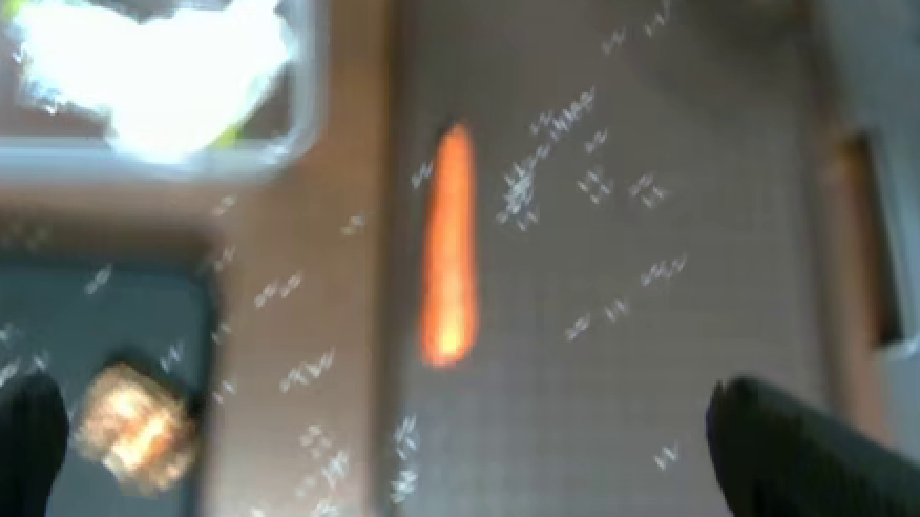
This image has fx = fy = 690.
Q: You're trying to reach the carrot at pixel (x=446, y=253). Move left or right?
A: right
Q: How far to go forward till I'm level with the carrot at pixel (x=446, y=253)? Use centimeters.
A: 25.7 centimeters
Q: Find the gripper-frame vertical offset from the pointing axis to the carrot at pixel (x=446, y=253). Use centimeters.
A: down by 14.1 centimeters
